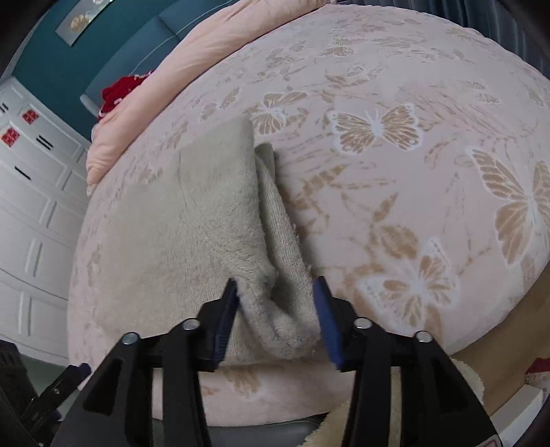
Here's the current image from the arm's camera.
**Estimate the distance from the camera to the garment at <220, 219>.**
Somewhere near 14.5 centimetres.

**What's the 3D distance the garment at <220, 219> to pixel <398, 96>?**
Roughly 26.3 centimetres.

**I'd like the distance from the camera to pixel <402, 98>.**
About 19.6 centimetres.

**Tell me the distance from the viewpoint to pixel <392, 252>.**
The camera is 14.0 centimetres from pixel <392, 252>.

